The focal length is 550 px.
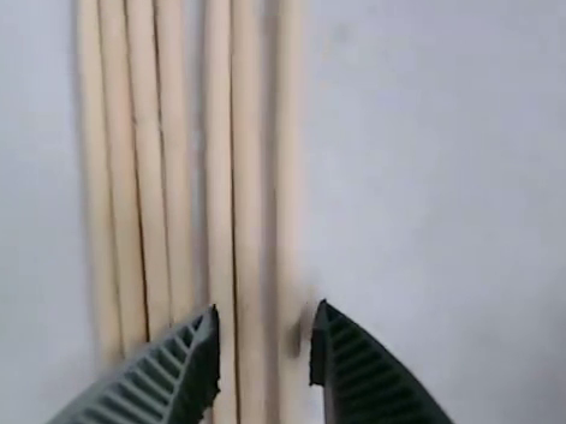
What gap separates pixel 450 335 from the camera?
14.4cm

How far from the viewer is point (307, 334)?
14.1 centimetres

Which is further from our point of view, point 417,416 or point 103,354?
point 103,354

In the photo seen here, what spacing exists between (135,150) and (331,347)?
0.067 meters

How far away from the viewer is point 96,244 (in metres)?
0.138

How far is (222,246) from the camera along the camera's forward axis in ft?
0.443

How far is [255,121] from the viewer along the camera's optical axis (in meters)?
0.130

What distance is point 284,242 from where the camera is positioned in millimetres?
134

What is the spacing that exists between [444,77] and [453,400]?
0.274ft

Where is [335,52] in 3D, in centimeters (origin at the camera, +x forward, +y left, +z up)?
(12.5, -1.2, 3.6)

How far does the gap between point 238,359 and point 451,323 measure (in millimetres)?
56

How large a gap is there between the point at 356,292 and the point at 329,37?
6.2 centimetres

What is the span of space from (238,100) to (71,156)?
45 millimetres

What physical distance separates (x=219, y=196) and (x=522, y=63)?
2.92 inches

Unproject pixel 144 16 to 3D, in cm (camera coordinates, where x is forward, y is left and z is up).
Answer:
(12.5, 3.2, 4.5)

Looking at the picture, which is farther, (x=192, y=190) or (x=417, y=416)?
(x=192, y=190)

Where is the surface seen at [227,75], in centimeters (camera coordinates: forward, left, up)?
(12.8, 1.3, 3.2)

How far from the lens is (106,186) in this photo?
0.135m

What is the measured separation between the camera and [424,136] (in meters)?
0.130

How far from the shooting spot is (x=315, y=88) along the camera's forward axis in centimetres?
12.7
